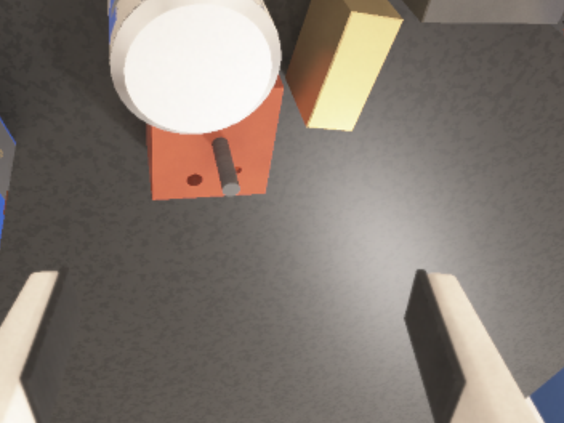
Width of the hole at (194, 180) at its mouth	0.4 inches
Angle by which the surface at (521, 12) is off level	0°
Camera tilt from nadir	49°
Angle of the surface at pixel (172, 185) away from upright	90°
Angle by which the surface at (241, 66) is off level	0°
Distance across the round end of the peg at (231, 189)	0.4 inches
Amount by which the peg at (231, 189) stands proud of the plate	1.4 inches
